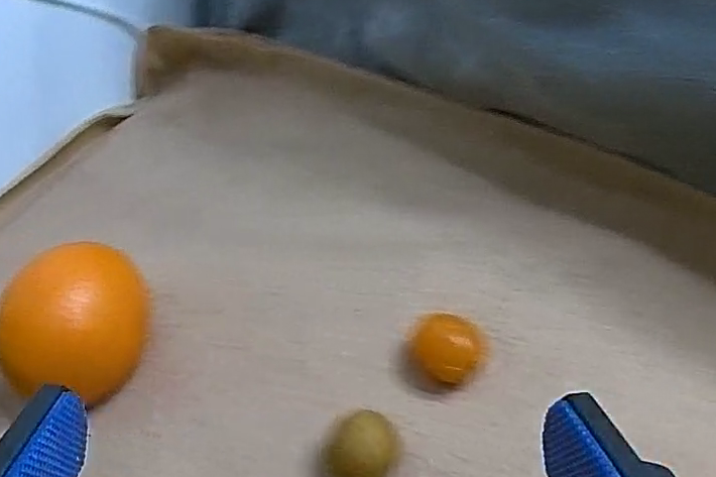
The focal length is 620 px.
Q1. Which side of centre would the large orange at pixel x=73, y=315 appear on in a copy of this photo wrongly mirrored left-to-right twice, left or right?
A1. Left.

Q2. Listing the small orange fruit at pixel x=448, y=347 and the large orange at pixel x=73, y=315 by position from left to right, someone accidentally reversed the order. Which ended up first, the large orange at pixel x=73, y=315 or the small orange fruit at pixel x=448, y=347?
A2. The small orange fruit.

